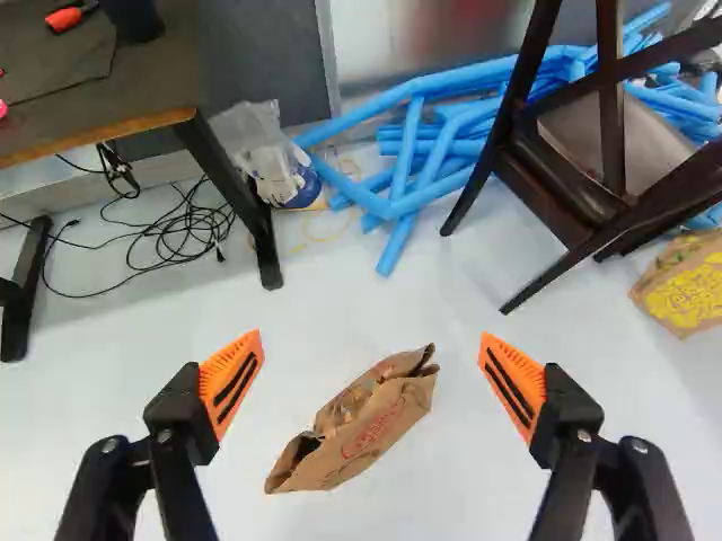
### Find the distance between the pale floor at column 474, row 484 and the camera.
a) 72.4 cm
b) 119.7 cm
a

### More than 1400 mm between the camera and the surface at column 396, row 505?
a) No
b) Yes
a

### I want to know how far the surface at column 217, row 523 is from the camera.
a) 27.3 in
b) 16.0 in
a

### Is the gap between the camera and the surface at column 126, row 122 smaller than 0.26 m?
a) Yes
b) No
b

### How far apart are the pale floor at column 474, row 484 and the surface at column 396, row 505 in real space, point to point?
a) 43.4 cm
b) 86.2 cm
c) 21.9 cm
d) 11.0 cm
c

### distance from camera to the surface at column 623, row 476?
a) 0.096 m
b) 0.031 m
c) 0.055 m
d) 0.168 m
a

